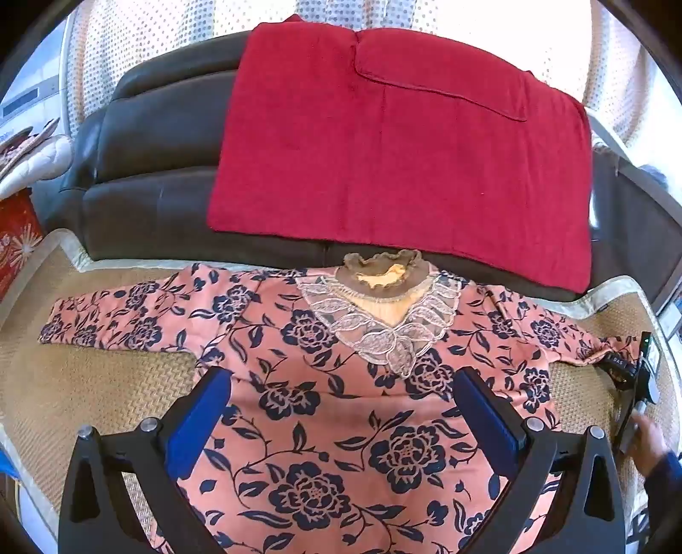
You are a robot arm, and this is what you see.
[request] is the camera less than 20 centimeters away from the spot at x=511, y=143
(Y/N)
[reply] N
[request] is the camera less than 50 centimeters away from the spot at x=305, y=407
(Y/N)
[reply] Y
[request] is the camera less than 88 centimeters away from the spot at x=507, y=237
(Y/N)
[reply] Y
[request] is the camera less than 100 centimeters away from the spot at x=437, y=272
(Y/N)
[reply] Y
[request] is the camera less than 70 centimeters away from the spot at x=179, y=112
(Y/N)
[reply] Y
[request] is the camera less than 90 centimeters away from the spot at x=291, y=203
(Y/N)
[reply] Y
